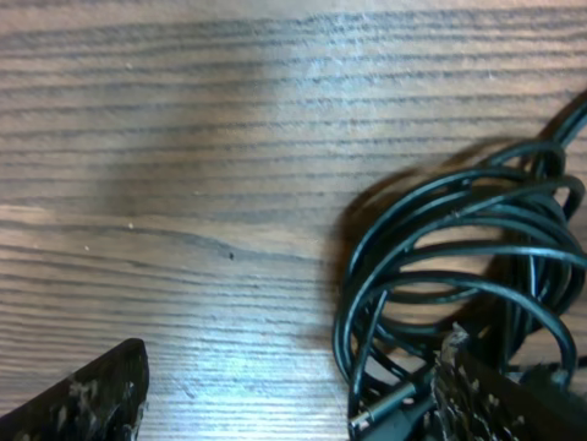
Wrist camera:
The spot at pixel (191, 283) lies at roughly 16 centimeters from the camera.
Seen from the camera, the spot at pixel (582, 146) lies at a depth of 17 centimeters.
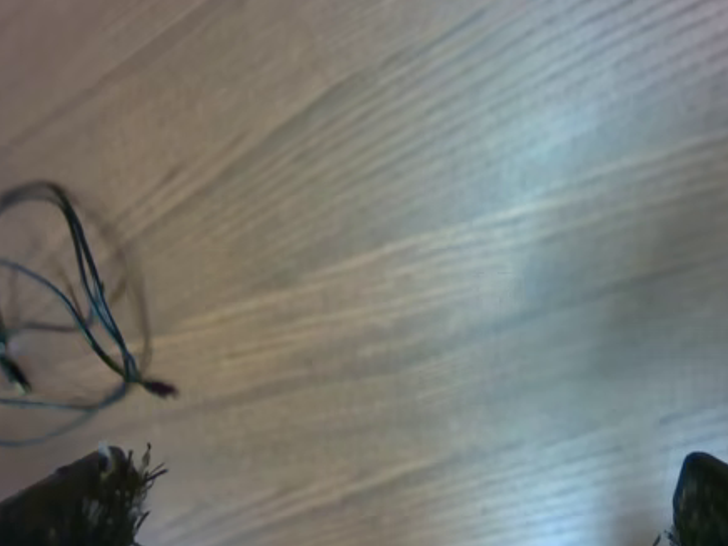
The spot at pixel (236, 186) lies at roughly 43 centimeters from the camera.
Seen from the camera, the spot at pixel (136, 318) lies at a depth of 51 centimeters.
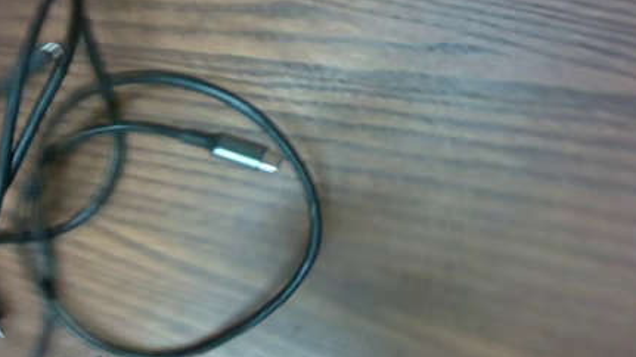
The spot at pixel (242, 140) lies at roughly 22 centimeters from the camera.
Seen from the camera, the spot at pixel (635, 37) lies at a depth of 20 centimeters.
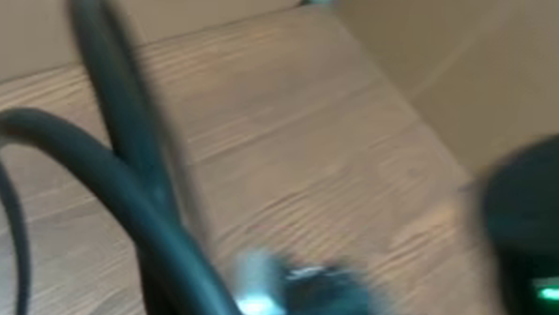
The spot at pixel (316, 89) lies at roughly 90 centimeters from the camera.
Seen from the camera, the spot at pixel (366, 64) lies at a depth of 100 centimeters.
